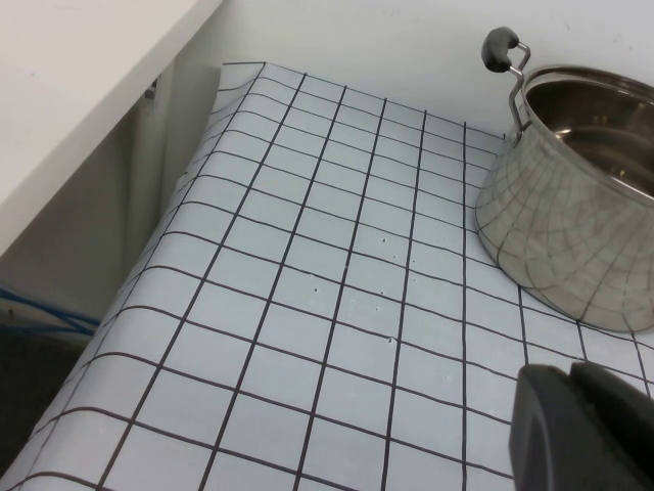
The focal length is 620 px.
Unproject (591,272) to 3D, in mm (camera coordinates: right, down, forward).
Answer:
(211, 10, 494)

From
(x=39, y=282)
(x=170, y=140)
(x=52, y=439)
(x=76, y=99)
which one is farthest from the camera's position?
(x=39, y=282)

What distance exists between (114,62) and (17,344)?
0.795 metres

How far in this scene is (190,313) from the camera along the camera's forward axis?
0.421 metres

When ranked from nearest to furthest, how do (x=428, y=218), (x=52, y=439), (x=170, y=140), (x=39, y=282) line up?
1. (x=52, y=439)
2. (x=428, y=218)
3. (x=170, y=140)
4. (x=39, y=282)

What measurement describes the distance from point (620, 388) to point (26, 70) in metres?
0.507

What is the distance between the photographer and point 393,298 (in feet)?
1.610

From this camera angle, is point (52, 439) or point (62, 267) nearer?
point (52, 439)

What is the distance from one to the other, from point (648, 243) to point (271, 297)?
278 millimetres

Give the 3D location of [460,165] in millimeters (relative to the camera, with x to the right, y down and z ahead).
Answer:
(151, -104, 686)

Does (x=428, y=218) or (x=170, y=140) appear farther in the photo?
(x=170, y=140)

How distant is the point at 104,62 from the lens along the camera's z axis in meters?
0.534

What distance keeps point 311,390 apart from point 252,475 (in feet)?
0.233

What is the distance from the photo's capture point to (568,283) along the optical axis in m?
0.508

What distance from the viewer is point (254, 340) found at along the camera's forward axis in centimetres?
42.0

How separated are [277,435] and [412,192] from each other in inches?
12.58

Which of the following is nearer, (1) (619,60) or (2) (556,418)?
(2) (556,418)

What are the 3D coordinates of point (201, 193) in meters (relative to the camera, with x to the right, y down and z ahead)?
(-0.102, -0.055, 0.519)

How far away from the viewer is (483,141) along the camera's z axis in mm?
746

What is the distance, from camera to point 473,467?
1.288 feet

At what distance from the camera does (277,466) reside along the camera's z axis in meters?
0.357

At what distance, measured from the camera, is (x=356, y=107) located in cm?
71.0

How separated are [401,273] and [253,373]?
172mm
